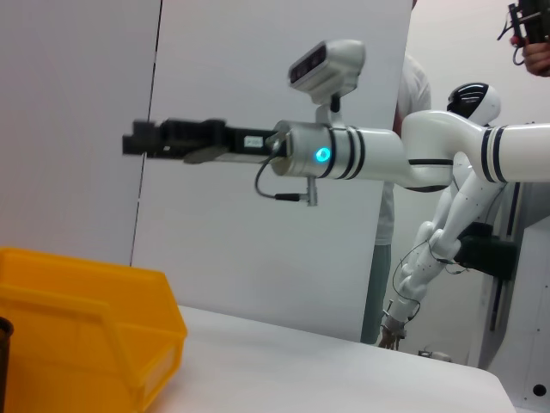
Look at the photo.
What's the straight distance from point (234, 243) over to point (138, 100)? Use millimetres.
Around 279mm.
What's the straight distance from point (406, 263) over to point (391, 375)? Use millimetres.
Around 1463mm.
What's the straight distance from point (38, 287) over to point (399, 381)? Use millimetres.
Around 452mm.
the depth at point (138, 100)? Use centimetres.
Around 85.0cm.
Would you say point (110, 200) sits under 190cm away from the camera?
Yes.
